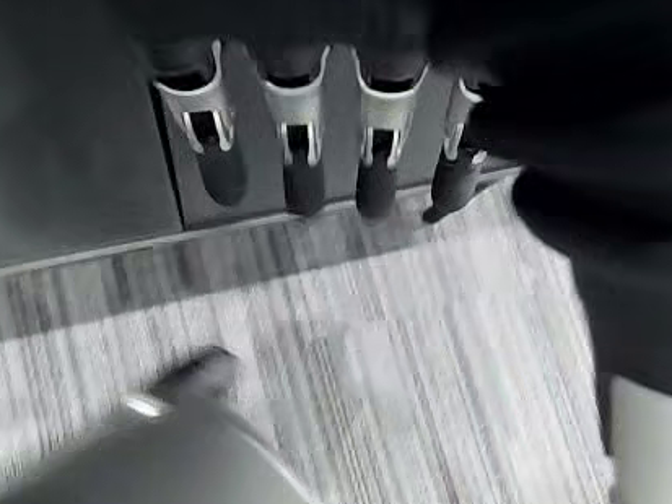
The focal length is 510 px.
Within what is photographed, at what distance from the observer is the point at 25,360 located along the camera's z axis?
600 millimetres

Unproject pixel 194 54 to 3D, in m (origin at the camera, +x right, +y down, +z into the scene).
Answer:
(-0.031, -0.043, 0.118)

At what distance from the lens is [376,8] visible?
75mm

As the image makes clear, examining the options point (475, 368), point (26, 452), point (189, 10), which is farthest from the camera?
point (475, 368)

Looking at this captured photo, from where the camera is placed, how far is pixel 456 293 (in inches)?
28.95

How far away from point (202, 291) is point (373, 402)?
262mm

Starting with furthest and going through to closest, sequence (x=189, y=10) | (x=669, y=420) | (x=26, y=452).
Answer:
(x=26, y=452)
(x=189, y=10)
(x=669, y=420)

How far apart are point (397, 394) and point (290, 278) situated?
8.33 inches

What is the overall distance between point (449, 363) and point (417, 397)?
0.230ft

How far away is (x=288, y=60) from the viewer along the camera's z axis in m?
0.13

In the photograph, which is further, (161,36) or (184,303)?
(184,303)

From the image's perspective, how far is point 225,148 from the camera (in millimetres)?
162

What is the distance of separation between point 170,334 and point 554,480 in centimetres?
55.6

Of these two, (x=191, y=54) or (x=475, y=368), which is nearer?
(x=191, y=54)

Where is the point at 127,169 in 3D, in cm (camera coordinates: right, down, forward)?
(-11.9, -4.6, 30.8)

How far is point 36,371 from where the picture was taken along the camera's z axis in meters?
0.60

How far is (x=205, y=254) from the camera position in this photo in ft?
2.21

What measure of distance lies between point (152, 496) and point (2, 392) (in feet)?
1.85

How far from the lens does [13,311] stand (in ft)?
2.02

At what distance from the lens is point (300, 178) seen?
0.18 m

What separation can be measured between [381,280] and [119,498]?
0.60 meters

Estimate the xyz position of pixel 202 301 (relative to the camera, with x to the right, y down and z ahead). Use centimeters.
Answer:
(-16.8, 6.4, 65.4)
